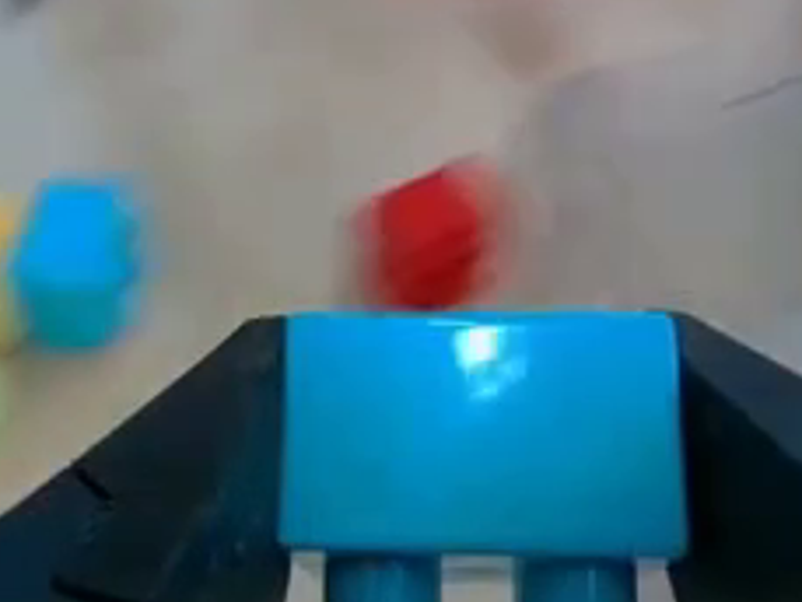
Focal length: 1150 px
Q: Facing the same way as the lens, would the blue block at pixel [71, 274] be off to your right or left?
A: left
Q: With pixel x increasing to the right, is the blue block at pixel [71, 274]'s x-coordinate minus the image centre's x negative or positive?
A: negative
